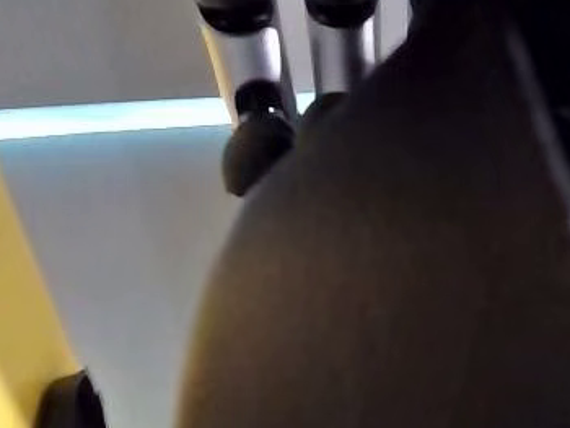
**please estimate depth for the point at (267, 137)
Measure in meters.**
0.108

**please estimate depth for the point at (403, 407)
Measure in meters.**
0.053

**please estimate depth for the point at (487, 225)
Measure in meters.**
0.055

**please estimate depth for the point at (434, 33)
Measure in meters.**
0.063

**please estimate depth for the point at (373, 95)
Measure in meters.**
0.069

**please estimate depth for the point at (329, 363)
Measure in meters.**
0.059

